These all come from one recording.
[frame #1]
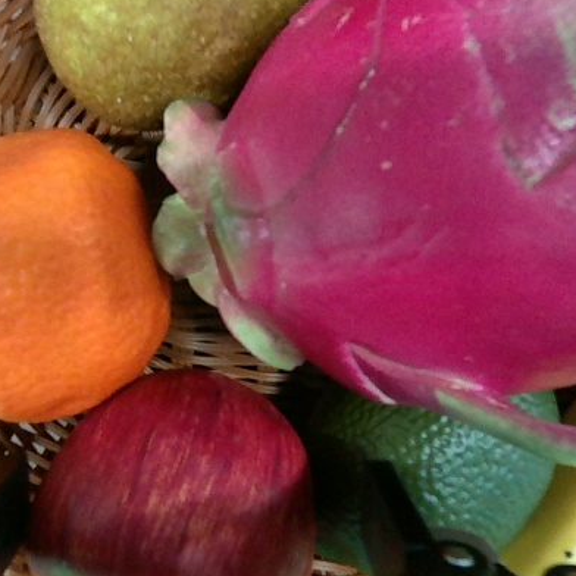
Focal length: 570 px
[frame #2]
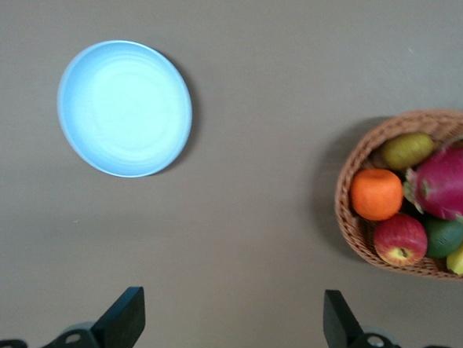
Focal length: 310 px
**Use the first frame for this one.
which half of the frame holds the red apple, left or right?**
Left

